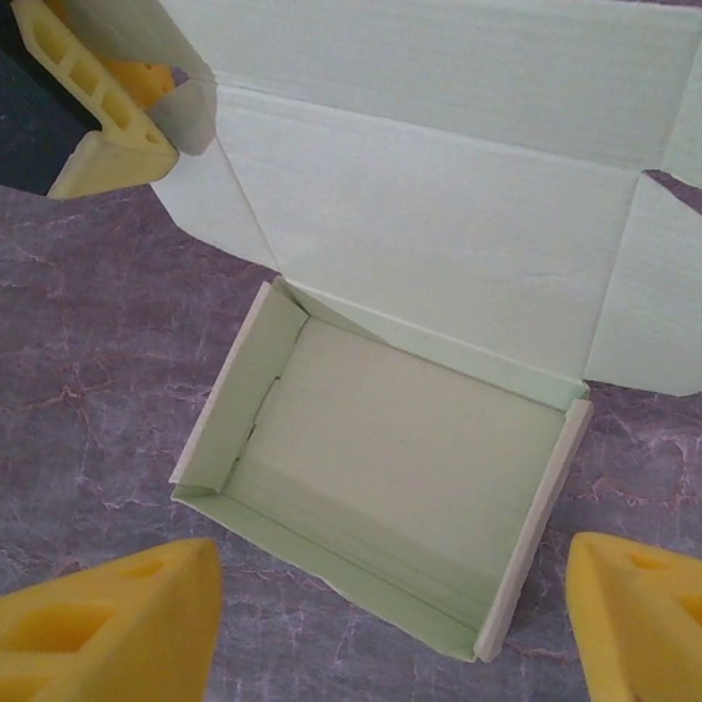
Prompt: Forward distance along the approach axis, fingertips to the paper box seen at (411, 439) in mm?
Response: Approx. 150 millimetres

